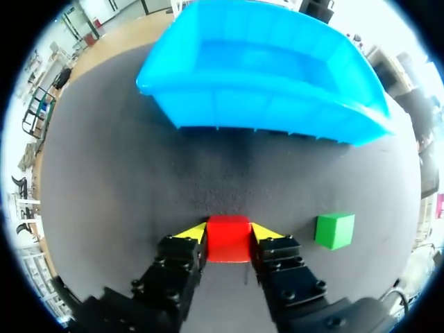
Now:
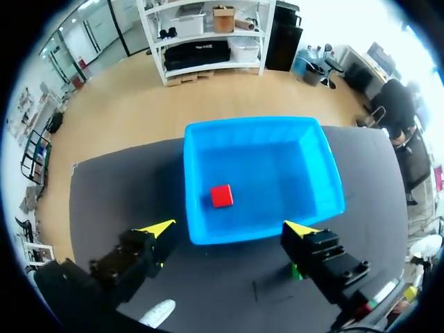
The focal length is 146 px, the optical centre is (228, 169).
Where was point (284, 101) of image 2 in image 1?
hidden
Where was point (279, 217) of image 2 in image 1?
hidden
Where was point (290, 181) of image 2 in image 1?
hidden
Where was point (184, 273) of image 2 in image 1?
[131, 203]
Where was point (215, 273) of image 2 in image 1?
[179, 211]
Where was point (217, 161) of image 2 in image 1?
[222, 50]
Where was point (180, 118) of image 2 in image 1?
hidden
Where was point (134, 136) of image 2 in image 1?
hidden
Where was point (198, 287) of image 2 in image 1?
[147, 234]
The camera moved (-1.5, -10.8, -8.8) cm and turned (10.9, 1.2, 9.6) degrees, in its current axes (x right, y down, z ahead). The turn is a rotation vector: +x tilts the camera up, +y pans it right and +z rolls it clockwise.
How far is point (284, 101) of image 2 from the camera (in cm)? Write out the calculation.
Same point in image 1: hidden, so can't triangulate
Depth ≈ 127.9 cm
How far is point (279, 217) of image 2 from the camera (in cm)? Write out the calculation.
Same point in image 1: hidden, so can't triangulate
Depth ≈ 23.0 cm
